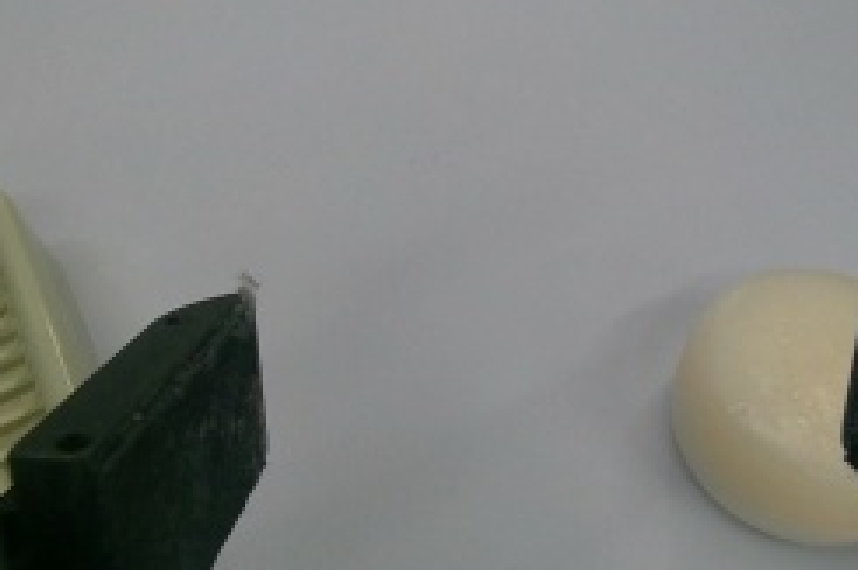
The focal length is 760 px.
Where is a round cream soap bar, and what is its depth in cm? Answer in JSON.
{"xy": [768, 358], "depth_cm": 17.6}
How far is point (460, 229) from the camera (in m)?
0.25
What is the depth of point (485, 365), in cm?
21.5
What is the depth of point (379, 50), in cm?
30.3
